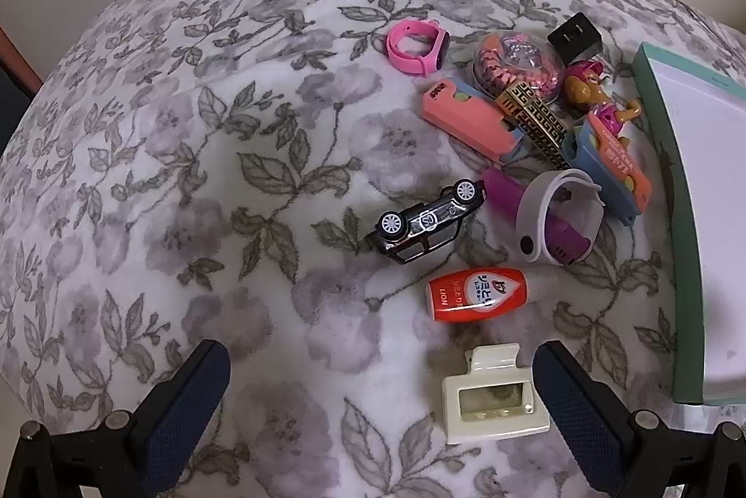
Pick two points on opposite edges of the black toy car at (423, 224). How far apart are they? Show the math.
Actual size: about 6.4 cm
Edges: (375, 246), (484, 199)
Size in pixels = sqrt((484 - 375)^2 + (246 - 199)^2) = 119 px
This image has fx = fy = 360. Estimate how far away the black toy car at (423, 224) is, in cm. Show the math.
Depth = focal length * actual size / size in pixels = 360 * 6.4 / 119 = 19.4 cm
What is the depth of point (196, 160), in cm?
25.6
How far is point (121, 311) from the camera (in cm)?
21.6
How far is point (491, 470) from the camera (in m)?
0.160
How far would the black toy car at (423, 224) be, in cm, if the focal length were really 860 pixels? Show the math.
Depth = focal length * actual size / size in pixels = 860 * 6.4 / 119 = 46.3 cm
